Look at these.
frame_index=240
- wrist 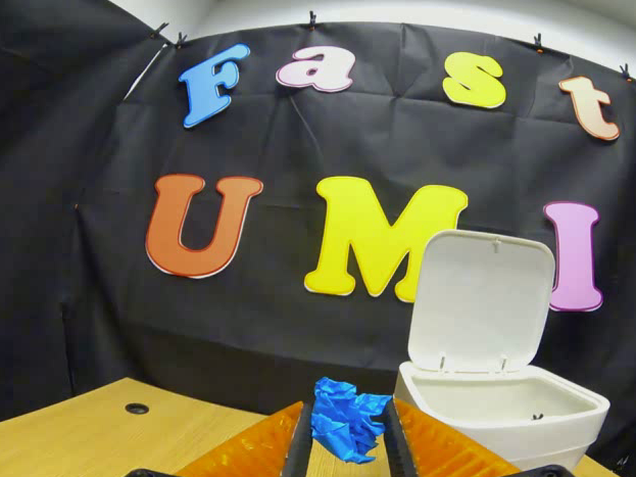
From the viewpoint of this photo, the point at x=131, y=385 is 25 inches away.
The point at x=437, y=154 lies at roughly 29 inches from the camera.
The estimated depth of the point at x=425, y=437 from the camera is 4 inches.
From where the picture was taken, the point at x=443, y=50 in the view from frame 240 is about 31 inches away.
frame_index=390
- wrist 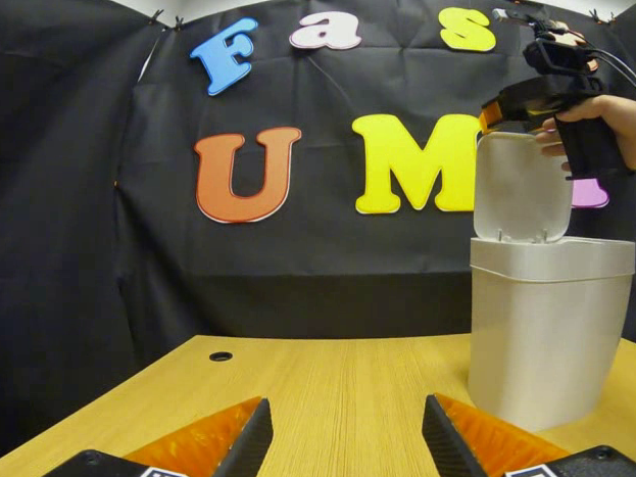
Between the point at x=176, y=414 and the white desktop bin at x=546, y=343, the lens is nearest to the white desktop bin at x=546, y=343.
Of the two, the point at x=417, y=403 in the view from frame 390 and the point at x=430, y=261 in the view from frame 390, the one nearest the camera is the point at x=417, y=403 in the view from frame 390.
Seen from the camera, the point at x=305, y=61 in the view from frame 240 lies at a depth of 32 inches.
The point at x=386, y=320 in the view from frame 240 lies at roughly 26 inches from the camera.
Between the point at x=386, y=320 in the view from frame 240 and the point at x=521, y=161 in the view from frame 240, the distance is 23 inches.
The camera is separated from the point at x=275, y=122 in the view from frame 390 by 33 inches.
